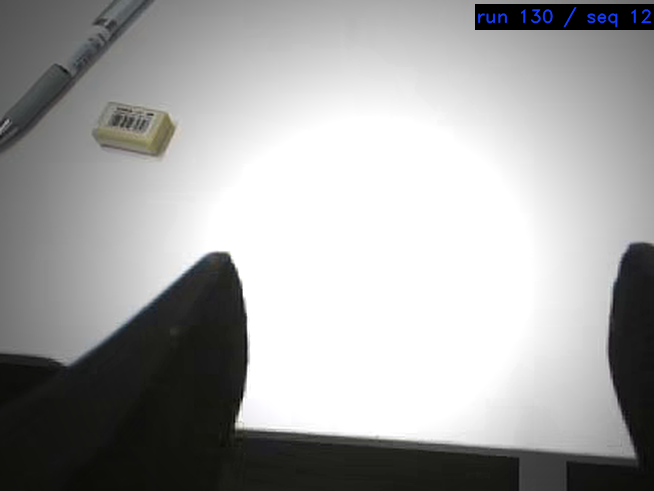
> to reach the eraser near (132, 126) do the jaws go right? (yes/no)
No
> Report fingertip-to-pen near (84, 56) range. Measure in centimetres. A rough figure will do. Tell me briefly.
That's about 36 centimetres.
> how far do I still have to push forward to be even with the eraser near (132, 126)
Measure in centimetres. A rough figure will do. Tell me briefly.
Around 26 centimetres to go.
